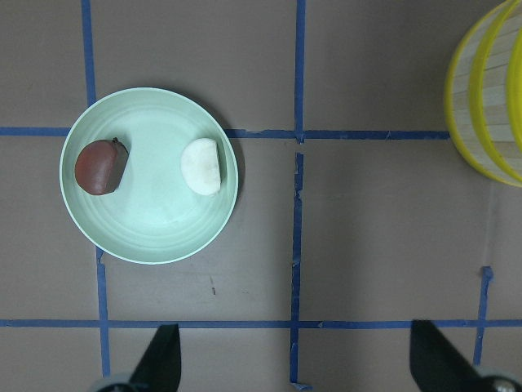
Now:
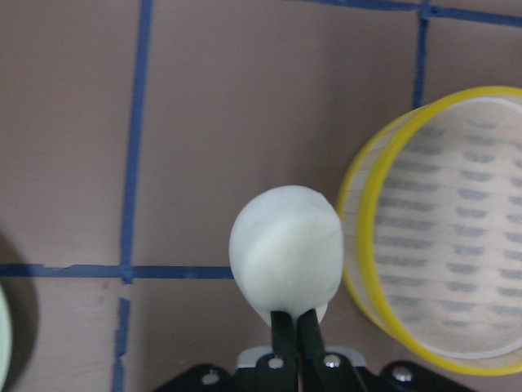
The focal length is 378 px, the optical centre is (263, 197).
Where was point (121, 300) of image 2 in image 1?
[297, 154]
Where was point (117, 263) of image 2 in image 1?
[293, 128]
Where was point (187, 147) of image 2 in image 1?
[339, 42]
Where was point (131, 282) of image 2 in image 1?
[303, 141]
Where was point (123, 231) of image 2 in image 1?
[297, 106]
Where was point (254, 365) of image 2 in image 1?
on the gripper
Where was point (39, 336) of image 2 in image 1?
[245, 177]
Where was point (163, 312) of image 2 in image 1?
[324, 162]
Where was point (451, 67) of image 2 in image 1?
out of view
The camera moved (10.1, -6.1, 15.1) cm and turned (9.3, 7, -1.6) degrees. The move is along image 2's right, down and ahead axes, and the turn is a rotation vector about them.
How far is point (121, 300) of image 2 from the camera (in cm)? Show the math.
Match in image 1: (297, 154)
Lens distortion: small
Without the rotation = (297, 154) rotated by (-9.3, -7, 1.6) degrees = (251, 216)
Disparity in x = 251 - 121 = 130 px
Pixels from centre = 251 - 263 = -12 px
Depth = (focal length * move right - pixels from centre * move ahead) / disparity = (378 * 10.1 - (-12) * 15.1) / 130 = (3817.8 - (-181.2)) / 130 = 3999 / 130 = 30.8 cm
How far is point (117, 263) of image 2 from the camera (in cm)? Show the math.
Match in image 1: (293, 128)
Lens distortion: small
Without the rotation = (293, 128) rotated by (-9.3, -7, 1.6) degrees = (248, 190)
Disparity in x = 248 - 117 = 131 px
Pixels from centre = 248 - 263 = -15 px
Depth = (focal length * move right - pixels from centre * move ahead) / disparity = (378 * 10.1 - (-15) * 15.1) / 131 = (3817.8 - (-226.5)) / 131 = 4044.3 / 131 = 30.9 cm
